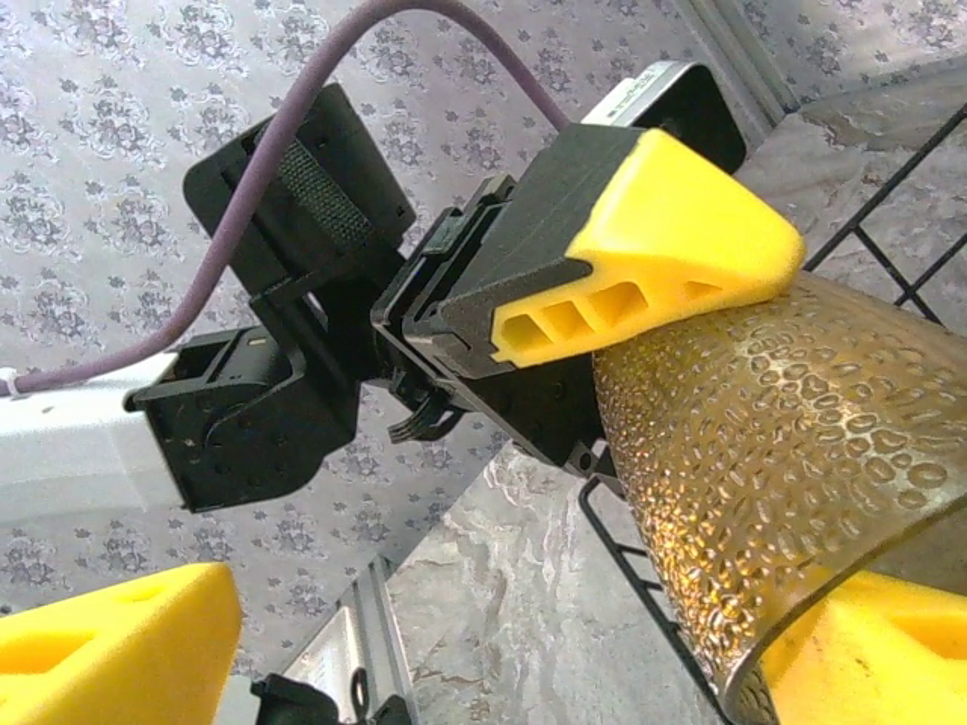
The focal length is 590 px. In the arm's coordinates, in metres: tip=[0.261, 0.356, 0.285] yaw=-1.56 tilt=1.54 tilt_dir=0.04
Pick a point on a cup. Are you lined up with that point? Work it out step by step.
Cup: pixel (786, 453)
Where the gripper would land if lowered straight down: below the image
Error right in the image ≈ 0.048 m
Error up in the image ≈ 0.001 m
Image right, in the arm's axes = (cos(yaw), sin(yaw)) = (cos(-1.56), sin(-1.56)) = (0.011, -1.000)
Image up, in the arm's axes = (-sin(yaw), cos(yaw)) = (1.000, 0.011)
Move = error right × image right + error up × image up = 0.048 × (0.011, -1.000) + 0.001 × (1.000, 0.011) = (0.002, -0.048) m
Target = tip + move = (0.261, 0.356) + (0.002, -0.048) = (0.263, 0.308) m
Length of the move = √(0.002² + (-0.048)²) = 0.048 m
Lined up (within 0.02 m)? 0.048 ≥ 0.02, so no
